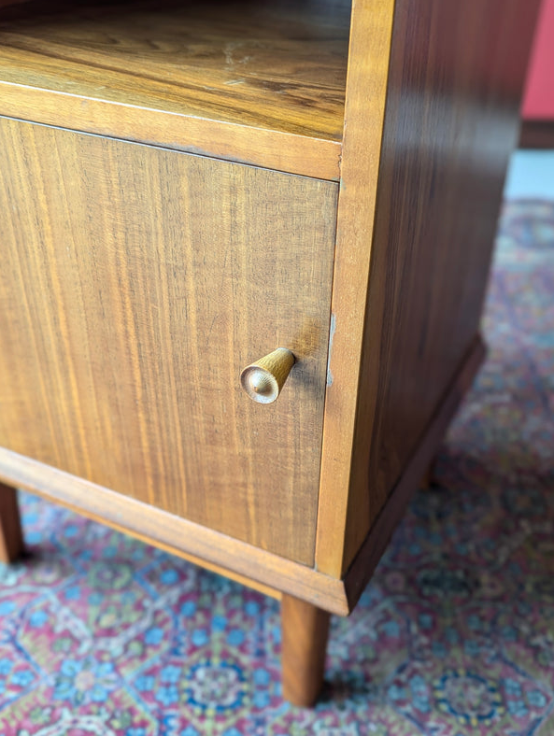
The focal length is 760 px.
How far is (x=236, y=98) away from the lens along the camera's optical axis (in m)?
0.47

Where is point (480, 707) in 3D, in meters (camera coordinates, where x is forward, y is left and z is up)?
(0.73, -0.19, -0.32)

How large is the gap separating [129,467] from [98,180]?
250 millimetres

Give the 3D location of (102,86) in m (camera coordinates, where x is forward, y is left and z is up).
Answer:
(0.49, 0.11, 0.18)

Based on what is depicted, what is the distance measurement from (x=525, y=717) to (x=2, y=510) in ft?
1.85

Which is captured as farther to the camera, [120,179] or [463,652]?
[463,652]

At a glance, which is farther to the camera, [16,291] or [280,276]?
[16,291]

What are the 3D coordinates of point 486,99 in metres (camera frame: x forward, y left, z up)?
(0.65, -0.18, 0.23)

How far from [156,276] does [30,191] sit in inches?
4.3

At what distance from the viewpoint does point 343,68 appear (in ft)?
1.79

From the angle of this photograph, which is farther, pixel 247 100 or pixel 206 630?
pixel 206 630

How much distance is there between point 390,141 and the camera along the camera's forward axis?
43 centimetres

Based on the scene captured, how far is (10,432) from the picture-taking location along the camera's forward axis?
70 centimetres

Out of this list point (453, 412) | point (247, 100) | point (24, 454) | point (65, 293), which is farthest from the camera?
point (453, 412)

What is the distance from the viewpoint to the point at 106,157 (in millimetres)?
490

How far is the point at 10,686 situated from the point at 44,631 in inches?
2.6

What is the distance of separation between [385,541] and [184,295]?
11.4 inches

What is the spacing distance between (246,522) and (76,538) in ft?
1.25

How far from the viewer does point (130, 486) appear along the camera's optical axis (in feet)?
2.15

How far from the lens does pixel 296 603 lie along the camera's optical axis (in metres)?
0.65

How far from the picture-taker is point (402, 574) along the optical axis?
877 mm

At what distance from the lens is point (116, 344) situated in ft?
1.89

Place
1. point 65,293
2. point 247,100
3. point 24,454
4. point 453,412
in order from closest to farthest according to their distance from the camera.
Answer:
point 247,100
point 65,293
point 24,454
point 453,412
